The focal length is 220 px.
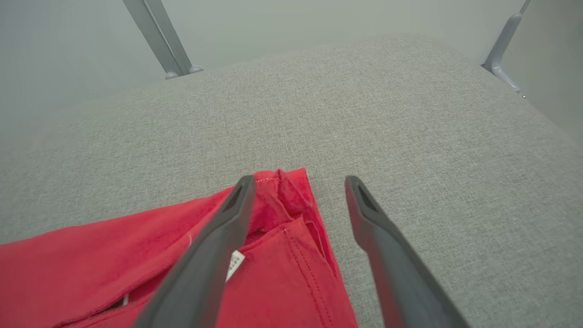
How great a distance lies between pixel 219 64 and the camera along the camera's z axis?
605mm

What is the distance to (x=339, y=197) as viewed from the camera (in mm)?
183

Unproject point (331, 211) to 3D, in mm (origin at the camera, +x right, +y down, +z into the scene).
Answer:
(32, 38, 176)

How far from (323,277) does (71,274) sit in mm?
182

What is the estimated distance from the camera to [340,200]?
181 millimetres

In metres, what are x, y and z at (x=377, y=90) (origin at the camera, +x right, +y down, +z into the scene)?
(0.100, -0.085, 0.260)

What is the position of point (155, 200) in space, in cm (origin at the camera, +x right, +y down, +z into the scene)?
(-11.8, 3.2, 19.4)

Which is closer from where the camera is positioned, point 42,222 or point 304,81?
point 42,222

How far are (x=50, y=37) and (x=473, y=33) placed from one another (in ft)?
3.64

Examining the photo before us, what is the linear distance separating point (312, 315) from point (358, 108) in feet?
0.65

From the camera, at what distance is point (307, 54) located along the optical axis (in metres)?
0.34

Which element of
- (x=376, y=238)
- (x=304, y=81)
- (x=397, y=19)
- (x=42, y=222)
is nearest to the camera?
(x=376, y=238)

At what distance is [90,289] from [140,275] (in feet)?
0.13

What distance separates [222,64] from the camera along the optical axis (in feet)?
1.98

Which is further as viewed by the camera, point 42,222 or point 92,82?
point 92,82

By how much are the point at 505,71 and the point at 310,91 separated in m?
0.86

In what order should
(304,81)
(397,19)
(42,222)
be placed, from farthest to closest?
1. (397,19)
2. (304,81)
3. (42,222)

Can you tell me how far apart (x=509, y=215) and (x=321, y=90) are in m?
0.21

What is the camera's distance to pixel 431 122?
0.23 metres

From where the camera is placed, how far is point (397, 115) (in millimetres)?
234

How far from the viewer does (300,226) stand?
0.452ft

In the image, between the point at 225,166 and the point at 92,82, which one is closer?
the point at 225,166

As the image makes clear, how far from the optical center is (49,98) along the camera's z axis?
57.7 centimetres
